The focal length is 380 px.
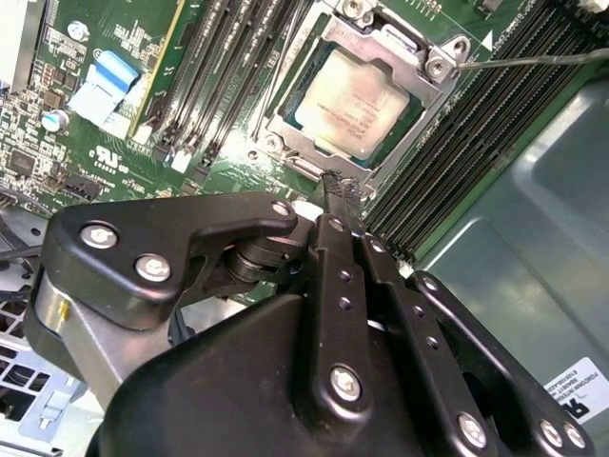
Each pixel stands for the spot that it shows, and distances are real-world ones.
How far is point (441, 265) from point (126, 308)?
0.609 ft

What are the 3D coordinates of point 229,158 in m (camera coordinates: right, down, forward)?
(-0.038, -0.035, 0.196)

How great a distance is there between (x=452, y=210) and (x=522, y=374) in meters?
0.125

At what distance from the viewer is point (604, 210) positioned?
0.146m

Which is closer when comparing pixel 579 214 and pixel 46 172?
pixel 579 214

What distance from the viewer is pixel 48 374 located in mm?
212

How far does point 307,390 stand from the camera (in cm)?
6.1

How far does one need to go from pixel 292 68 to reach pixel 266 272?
0.345 ft

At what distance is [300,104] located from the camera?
0.574ft

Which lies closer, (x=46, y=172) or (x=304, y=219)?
(x=304, y=219)

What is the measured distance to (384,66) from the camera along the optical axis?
0.167 m

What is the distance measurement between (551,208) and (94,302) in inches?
7.11

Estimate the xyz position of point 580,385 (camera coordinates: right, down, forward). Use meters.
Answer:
(0.093, 0.053, 0.125)

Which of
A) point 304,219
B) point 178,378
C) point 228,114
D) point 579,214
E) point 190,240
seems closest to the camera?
point 178,378

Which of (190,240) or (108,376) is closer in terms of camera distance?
(108,376)

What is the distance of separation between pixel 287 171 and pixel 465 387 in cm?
14.5

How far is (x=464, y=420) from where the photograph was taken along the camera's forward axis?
6.6 cm

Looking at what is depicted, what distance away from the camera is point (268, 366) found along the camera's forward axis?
6.8 centimetres

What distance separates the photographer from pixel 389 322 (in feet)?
0.308

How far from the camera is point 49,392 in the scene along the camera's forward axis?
0.206m

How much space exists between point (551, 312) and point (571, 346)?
0.59 inches

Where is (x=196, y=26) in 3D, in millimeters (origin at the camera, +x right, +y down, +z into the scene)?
(-45, -85, 159)

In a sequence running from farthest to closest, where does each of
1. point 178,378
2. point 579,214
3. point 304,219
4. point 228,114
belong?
point 228,114 → point 579,214 → point 304,219 → point 178,378
